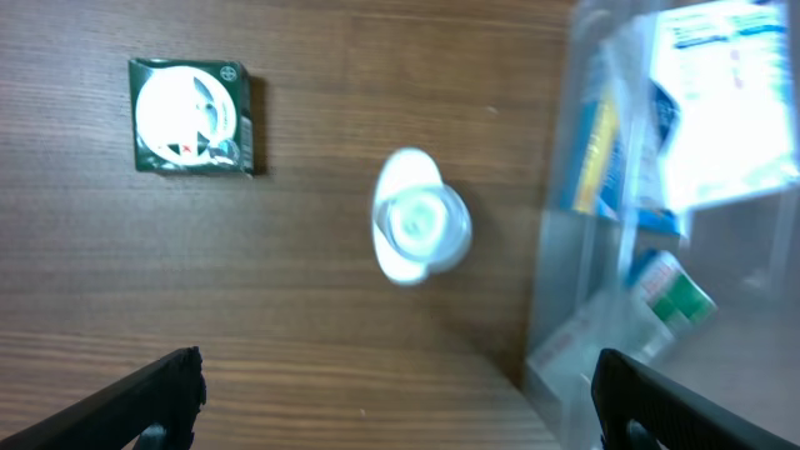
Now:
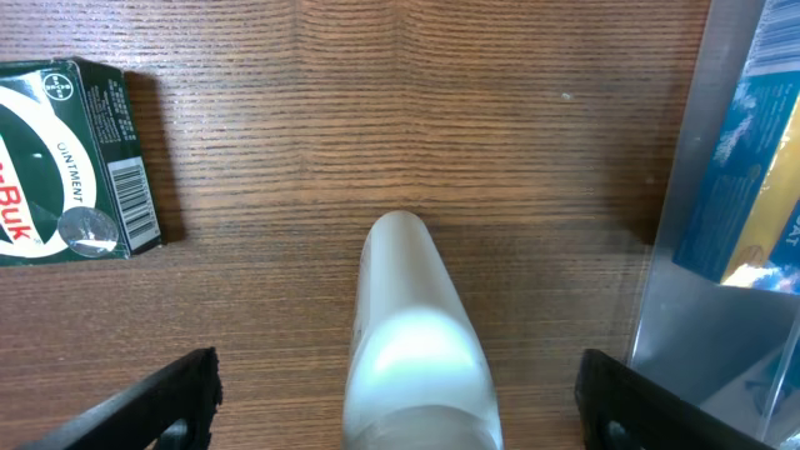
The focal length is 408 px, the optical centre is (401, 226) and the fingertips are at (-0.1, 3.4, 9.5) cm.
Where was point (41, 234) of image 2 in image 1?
[198, 151]
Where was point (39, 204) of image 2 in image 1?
[202, 134]
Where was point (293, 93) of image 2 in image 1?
[340, 95]
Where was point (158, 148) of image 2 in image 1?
[259, 118]
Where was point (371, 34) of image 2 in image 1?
[385, 68]
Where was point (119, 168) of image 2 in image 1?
[244, 121]
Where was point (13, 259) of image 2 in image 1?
[178, 165]
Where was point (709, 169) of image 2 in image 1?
[568, 151]
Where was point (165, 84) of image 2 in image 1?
[270, 84]
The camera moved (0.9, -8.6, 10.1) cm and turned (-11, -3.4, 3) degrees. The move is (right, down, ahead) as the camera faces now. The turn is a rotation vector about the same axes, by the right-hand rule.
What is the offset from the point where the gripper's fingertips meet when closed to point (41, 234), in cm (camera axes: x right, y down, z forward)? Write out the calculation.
Same point in image 1: (198, 151)
Lens distortion: small
With the camera's turn undone = (198, 151) rotated by (11, 3.4, -3) degrees = (212, 80)
Disparity in x = 212 - 41 = 171 px
Pixels from centre = 212 - 401 = -189 px
Depth = (focal length × move right - pixels from centre × move ahead) / disparity = (408 × 0.9 - (-189) × 10.1) / 171 = (367.2 - (-1908.9)) / 171 = 2276.1 / 171 = 13.3 cm
Right of the camera ≈ -11.9 cm
Down from the camera ≈ 0.3 cm
From the fingertips = (right, down, depth) - fingertips = (-11.9, 0.3, 13.3) - (-0.1, 3.4, 9.5) = (-11.8, -3.1, 3.8) cm
If I closed now, would that point be between the fingertips? no
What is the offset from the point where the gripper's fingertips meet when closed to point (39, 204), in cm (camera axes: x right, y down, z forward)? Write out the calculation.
Same point in image 1: (202, 134)
Lens distortion: small
With the camera's turn undone = (202, 134) rotated by (11, 3.4, -3) degrees = (213, 61)
Disparity in x = 213 - 39 = 174 px
Pixels from centre = 213 - 401 = -188 px
Depth = (focal length × move right - pixels from centre × move ahead) / disparity = (408 × 0.9 - (-188) × 10.1) / 174 = (367.2 - (-1898.8)) / 174 = 2266 / 174 = 13.0 cm
Right of the camera ≈ -11.7 cm
Down from the camera ≈ -0.7 cm
From the fingertips = (right, down, depth) - fingertips = (-11.7, -0.7, 13.0) - (-0.1, 3.4, 9.5) = (-11.6, -4.1, 3.5) cm
If I closed now, would that point be between the fingertips? no
